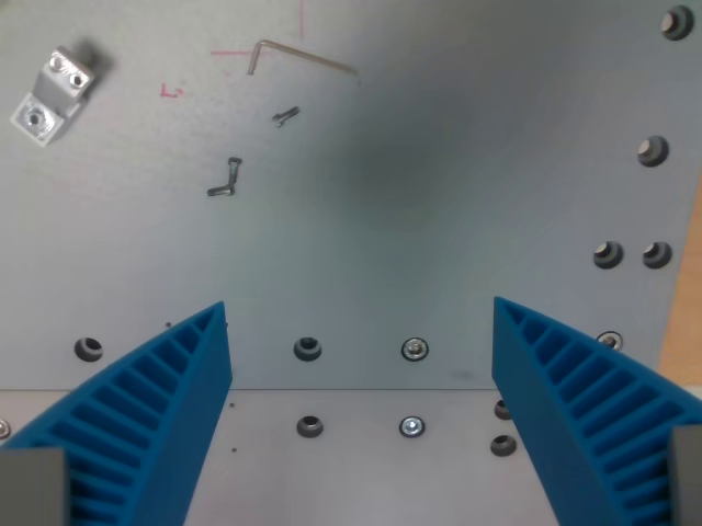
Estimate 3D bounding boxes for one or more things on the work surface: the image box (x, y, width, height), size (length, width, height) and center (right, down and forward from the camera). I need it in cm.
silver metal bracket: [10, 46, 85, 100], [5.3, 2.5, 2.9], [-15.4, -8.8, 36.0] cm

